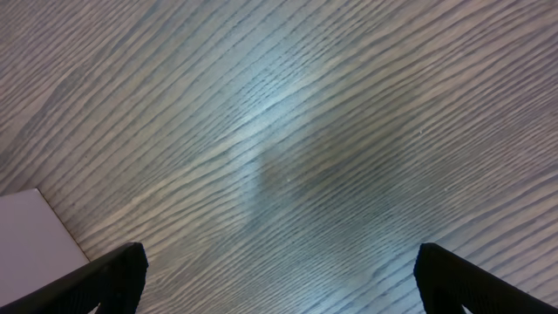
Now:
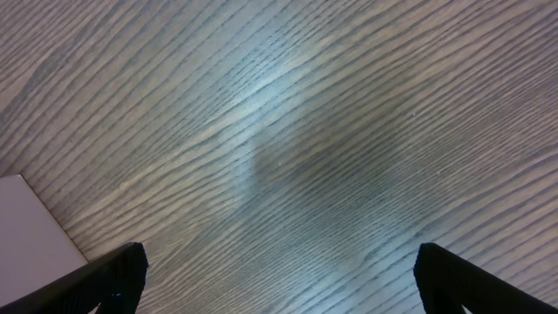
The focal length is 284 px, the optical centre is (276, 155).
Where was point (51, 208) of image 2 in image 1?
[64, 222]
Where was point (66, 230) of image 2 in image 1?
[79, 243]
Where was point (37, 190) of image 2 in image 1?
[52, 204]
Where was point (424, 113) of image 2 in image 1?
[430, 131]
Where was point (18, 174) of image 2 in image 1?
[35, 188]
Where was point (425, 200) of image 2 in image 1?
[433, 216]
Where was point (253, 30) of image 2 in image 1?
[263, 51]
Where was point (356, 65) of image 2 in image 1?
[363, 85]
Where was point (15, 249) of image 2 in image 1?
[31, 262]
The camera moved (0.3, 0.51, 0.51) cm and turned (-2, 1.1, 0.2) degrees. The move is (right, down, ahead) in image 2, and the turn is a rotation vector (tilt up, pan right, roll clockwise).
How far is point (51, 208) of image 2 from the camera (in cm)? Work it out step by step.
In image 1: (64, 222)
Lens distortion: small
Corrected for the turn = (64, 222) rotated by (2, -1.1, -0.2) degrees = (57, 213)
Shift in x = 57 - 51 = 6 px, too small to triangulate
Depth by eye ≈ 25.3 cm
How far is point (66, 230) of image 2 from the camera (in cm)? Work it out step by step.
In image 1: (79, 243)
Lens distortion: small
Corrected for the turn = (79, 243) rotated by (2, -1.1, -0.2) degrees = (73, 234)
Shift in x = 73 - 66 = 7 px, too small to triangulate
Depth by eye ≈ 25.5 cm
